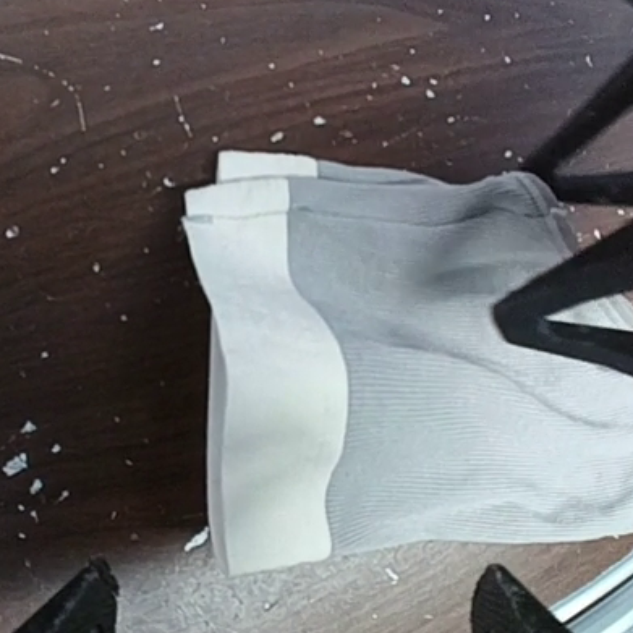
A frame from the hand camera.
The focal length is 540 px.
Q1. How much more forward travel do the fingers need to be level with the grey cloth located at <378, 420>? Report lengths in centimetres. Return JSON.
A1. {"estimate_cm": 7.7}

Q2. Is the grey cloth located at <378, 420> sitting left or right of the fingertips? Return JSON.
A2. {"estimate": "right"}

